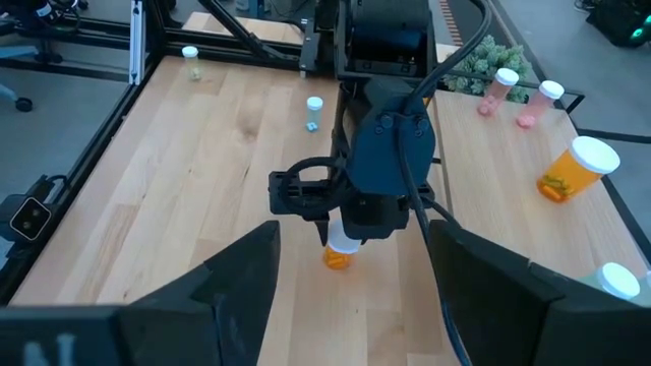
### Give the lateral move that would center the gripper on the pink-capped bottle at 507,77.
Right 21.8cm

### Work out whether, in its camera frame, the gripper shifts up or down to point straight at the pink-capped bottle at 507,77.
Up

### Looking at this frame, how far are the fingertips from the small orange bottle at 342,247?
29.8cm

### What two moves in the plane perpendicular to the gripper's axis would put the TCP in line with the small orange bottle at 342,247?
Right 1.0cm and down 16.1cm

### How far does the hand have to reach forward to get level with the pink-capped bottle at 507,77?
33.5cm

